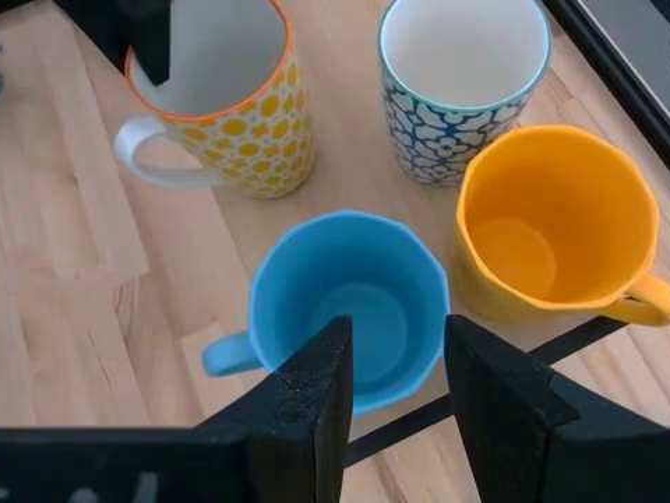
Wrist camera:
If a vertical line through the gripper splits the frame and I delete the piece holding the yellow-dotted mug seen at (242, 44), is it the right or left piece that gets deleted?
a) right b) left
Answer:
b) left
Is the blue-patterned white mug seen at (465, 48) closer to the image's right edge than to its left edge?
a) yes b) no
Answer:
a) yes
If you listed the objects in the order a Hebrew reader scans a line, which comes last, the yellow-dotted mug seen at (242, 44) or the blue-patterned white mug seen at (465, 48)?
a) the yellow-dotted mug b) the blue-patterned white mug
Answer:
a) the yellow-dotted mug
